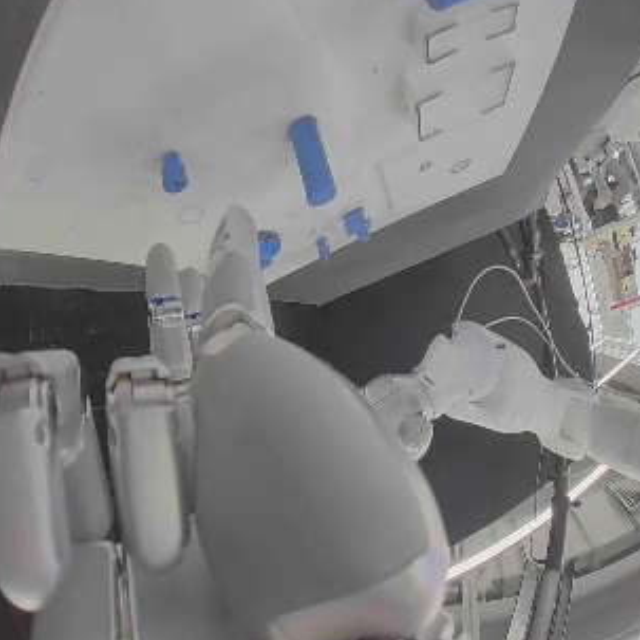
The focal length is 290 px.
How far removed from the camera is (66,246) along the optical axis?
16.4 centimetres

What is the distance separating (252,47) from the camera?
9.8 cm

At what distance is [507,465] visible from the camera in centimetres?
90.0

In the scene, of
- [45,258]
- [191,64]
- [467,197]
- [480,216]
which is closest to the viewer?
[191,64]

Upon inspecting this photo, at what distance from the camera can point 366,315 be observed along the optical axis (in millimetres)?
923

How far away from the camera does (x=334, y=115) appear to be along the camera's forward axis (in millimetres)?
160

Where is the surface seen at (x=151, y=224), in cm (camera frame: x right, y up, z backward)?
(-13.3, 6.3, -19.7)

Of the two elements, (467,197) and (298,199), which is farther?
(467,197)

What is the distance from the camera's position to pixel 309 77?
0.125 meters

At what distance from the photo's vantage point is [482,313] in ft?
2.737

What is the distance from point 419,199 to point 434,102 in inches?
7.37

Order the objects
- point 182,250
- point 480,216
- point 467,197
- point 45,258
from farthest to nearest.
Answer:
point 480,216 → point 467,197 → point 182,250 → point 45,258

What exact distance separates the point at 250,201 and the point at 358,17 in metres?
0.143

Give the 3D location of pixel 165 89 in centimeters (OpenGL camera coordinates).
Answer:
(-6.4, 8.2, -9.7)

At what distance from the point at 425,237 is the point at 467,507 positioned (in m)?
0.868

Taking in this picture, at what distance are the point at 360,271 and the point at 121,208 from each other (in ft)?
1.782

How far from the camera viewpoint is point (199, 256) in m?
0.280

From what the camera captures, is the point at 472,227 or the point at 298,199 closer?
the point at 298,199

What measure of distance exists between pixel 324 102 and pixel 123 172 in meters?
0.120

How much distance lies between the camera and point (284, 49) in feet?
0.345

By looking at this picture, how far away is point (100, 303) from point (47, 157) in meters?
0.667

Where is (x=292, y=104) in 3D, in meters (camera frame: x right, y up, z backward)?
(-0.012, 0.093, -0.137)

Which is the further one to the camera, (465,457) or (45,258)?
(465,457)
